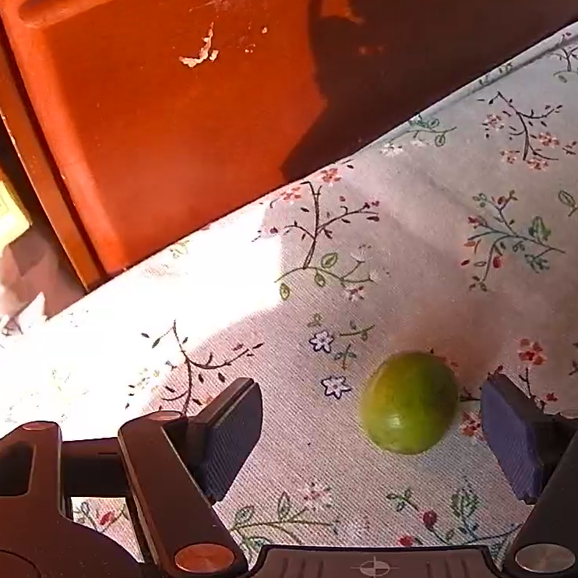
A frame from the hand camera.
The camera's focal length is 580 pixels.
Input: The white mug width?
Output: I don't see any white mug in this image.
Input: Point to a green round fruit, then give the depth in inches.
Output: column 409, row 403, 6.6 inches
